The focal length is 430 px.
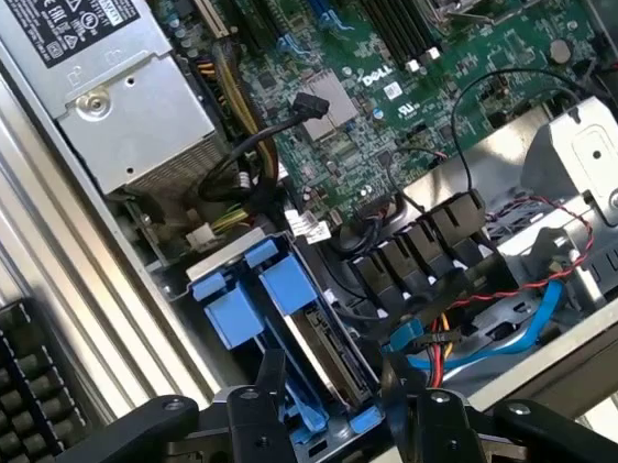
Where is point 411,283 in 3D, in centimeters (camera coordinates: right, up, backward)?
(7.0, -3.5, -29.6)

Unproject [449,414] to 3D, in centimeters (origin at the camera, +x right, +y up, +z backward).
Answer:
(3.2, -4.2, -9.7)

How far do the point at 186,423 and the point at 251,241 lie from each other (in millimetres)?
134

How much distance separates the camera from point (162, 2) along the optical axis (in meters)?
0.35

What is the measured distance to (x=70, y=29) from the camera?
0.20 metres

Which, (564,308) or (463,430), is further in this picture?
(564,308)

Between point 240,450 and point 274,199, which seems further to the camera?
point 274,199

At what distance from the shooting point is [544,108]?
39.4 cm

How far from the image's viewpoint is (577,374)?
227mm

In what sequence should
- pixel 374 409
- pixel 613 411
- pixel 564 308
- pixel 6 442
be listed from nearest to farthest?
1. pixel 374 409
2. pixel 564 308
3. pixel 6 442
4. pixel 613 411

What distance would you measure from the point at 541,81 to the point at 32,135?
44.5cm

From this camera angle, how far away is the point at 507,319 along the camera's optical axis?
0.30 metres

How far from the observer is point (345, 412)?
250 millimetres

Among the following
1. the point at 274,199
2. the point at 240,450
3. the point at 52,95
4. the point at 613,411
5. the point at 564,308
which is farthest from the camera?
the point at 613,411

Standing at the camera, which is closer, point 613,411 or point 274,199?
point 274,199

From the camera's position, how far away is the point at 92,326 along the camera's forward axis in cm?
37.2

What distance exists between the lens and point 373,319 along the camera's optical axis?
27.5 centimetres

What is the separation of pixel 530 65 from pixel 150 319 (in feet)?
1.32

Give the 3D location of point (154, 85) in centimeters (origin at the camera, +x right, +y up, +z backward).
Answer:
(-7.5, 7.1, -21.0)

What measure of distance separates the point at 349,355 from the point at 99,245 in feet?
0.82

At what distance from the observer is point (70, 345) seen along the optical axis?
0.37 m

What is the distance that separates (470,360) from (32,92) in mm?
269

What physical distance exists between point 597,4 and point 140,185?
1.337ft
